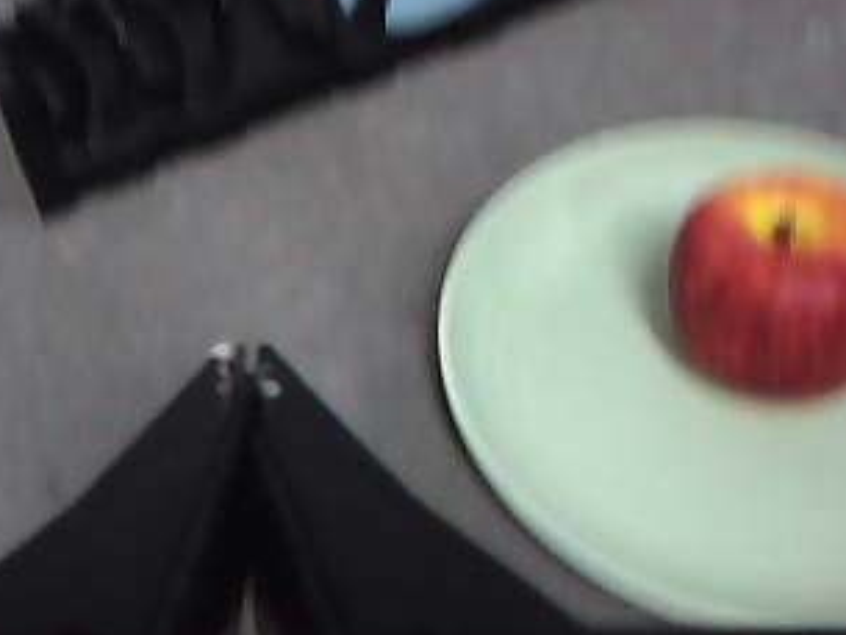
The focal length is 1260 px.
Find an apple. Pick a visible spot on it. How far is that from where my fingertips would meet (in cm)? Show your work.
Where the fingertips would meet: pixel (245, 389), depth ≈ 13.3 cm
Apple: pixel (789, 259), depth ≈ 40.0 cm
Ahead = object depth - fingertip depth = 40.0 - 13.3 = 26.7 cm
Right of the fingertips ≈ 17.2 cm
Down from the fingertips ≈ 1.2 cm
Straight-line distance = sqrt(ahead^2 + right^2 + down^2) = sqrt(26.7^2 + 17.2^2 + 1.2^2) = 31.8 cm
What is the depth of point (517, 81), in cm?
55.7
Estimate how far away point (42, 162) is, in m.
0.515
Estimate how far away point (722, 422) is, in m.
0.426
